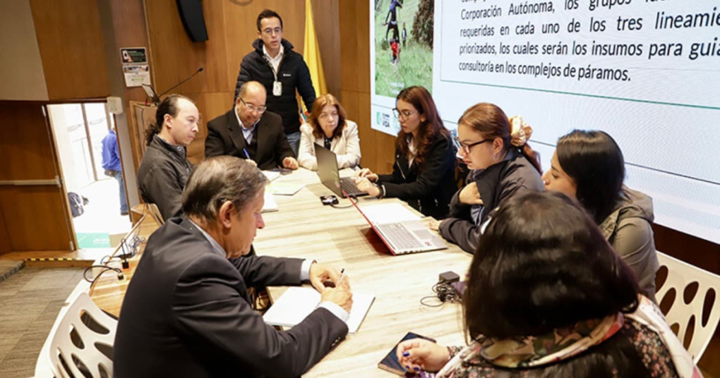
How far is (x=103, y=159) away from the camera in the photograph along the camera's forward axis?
627cm

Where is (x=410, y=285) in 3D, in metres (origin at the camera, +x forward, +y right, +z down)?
(1.59, 0.17, 0.33)

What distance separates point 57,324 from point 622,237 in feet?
5.53

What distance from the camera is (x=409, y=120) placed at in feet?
9.11

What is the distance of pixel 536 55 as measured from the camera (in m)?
2.59

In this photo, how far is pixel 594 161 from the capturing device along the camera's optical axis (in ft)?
4.90

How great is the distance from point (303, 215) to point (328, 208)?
0.15m

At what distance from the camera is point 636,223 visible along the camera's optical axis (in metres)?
1.45

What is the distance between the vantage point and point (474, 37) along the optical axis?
125 inches

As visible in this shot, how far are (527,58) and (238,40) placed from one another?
3985mm

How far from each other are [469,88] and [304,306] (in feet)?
7.60

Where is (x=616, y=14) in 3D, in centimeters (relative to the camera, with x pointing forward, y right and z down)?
(207, 114, -78)

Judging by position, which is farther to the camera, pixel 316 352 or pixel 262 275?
pixel 262 275

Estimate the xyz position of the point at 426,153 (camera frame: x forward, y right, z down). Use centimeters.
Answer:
(278, 40, -21)

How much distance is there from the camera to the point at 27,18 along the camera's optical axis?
14.0ft

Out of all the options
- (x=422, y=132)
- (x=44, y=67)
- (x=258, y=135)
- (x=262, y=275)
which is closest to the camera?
(x=262, y=275)

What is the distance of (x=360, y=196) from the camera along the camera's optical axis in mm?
2682

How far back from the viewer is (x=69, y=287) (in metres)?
4.41

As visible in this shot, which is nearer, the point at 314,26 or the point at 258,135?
the point at 258,135

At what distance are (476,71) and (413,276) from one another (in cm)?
199

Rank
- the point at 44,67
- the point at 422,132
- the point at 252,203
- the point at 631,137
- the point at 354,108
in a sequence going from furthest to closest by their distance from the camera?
the point at 354,108, the point at 44,67, the point at 422,132, the point at 631,137, the point at 252,203

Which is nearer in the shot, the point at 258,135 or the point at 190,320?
the point at 190,320

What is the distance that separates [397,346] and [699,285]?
1027 mm
